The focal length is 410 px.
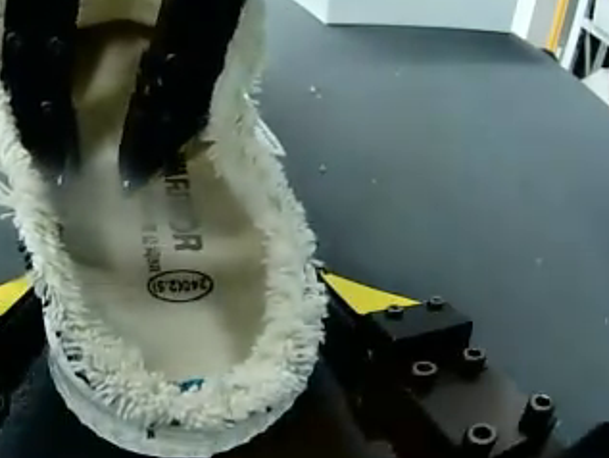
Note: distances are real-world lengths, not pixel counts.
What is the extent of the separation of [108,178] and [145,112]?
3.4 cm

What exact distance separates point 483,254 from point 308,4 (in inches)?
11.47

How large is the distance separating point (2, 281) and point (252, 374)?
0.097 meters

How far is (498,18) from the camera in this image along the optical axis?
41.5cm

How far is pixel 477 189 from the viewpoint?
0.200m

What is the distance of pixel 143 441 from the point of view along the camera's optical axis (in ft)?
0.234

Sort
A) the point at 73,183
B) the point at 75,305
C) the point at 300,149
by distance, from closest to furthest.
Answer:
the point at 75,305
the point at 73,183
the point at 300,149

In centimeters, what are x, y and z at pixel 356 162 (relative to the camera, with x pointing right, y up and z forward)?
(2.6, 3.1, 19.7)

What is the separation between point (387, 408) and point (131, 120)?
104 mm

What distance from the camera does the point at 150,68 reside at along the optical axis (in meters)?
0.098

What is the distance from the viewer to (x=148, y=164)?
12.3 cm

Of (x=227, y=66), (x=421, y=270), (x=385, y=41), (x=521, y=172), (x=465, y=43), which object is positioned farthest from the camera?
(x=465, y=43)

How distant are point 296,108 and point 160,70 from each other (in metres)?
0.131

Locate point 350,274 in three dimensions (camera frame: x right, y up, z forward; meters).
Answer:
(0.018, -0.017, 0.151)

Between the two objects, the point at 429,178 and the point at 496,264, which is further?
the point at 429,178

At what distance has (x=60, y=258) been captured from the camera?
80 mm

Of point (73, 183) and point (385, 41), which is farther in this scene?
point (385, 41)

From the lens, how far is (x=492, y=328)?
14.5cm

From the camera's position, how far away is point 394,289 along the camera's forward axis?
150 millimetres

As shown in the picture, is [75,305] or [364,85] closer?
[75,305]

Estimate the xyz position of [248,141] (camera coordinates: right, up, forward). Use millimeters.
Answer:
(-14, 23, 103)

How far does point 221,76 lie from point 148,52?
0.021 meters

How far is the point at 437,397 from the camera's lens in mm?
70
